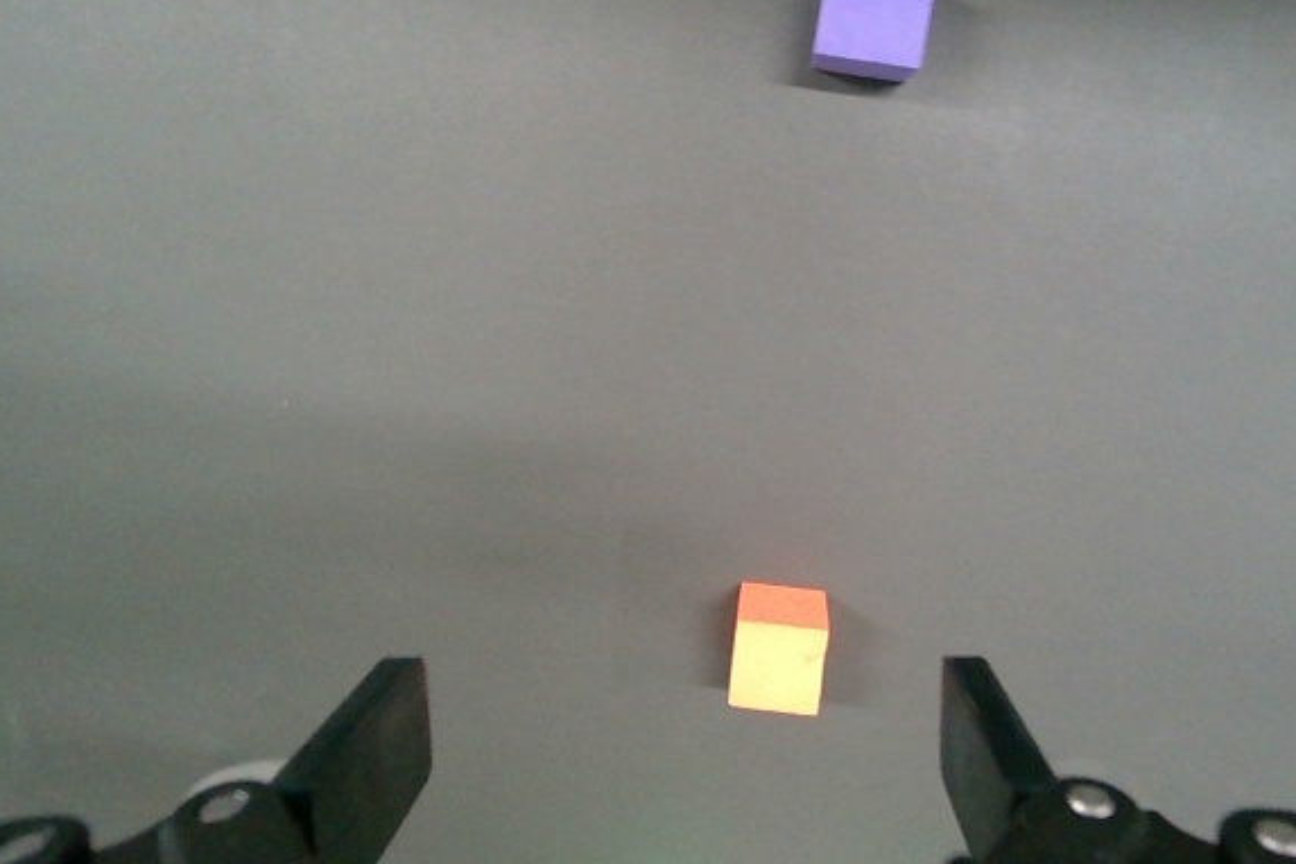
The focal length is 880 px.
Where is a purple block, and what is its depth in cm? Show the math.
Position in the image: (878, 1)
Endpoints: (822, 5), (927, 23)
Span in the image = sqrt((927 - 822)^2 + (23 - 5)^2) = 107 px
Real span: about 6.2 cm
Depth = focal length * real span / span in the image = 880 * 6.2 / 107 = 51.0 cm
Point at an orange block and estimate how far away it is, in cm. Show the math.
Position in the image: (781, 634)
Endpoints: (772, 711), (788, 586)
Span in the image = sqrt((788 - 772)^2 + (711 - 586)^2) = 126 px
Real span: about 8.4 cm
Depth = focal length * real span / span in the image = 880 * 8.4 / 126 = 58.7 cm
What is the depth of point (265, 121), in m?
0.59
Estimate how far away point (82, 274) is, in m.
0.62
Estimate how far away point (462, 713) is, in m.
0.66
